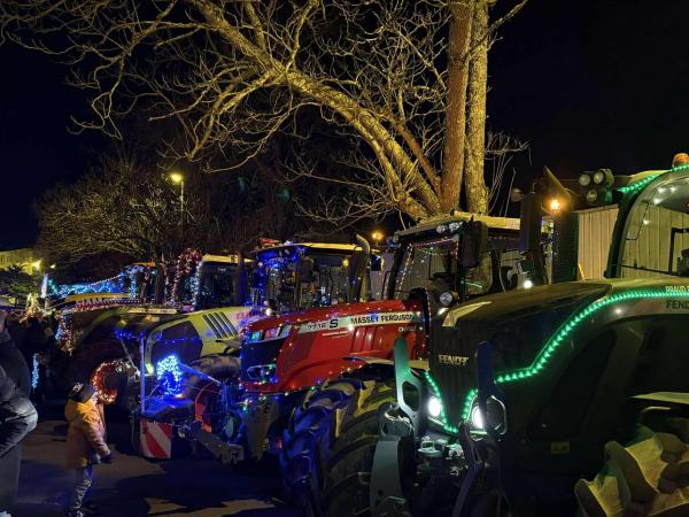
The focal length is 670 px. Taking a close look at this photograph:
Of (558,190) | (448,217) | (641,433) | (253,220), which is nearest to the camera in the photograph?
(641,433)

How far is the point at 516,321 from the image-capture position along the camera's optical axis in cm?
355

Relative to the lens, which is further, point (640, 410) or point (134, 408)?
point (134, 408)

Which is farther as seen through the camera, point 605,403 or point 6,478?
point 6,478

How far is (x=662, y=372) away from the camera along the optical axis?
3336 millimetres

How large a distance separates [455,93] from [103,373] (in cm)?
687

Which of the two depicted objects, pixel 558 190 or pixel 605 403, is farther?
pixel 558 190

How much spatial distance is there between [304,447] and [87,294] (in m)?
15.7

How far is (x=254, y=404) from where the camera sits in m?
7.35

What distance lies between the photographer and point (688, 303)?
335cm

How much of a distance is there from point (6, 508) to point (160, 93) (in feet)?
25.5

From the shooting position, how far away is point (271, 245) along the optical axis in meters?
10.4

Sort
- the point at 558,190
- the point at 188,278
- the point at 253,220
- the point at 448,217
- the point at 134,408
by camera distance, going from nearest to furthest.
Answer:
the point at 558,190, the point at 448,217, the point at 134,408, the point at 188,278, the point at 253,220

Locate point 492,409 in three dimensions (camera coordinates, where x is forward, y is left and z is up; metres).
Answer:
(3.28, -0.73, -0.74)

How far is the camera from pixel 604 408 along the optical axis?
334cm

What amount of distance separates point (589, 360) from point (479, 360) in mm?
557

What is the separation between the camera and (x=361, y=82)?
39.1ft

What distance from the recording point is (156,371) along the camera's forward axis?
10152 millimetres

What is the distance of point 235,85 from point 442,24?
3.59 metres

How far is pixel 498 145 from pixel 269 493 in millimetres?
8829

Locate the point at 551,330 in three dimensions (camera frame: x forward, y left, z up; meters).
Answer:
(3.38, -1.05, -0.37)

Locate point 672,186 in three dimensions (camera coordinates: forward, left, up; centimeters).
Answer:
(423, -210, 46)

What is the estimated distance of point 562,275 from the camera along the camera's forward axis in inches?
174
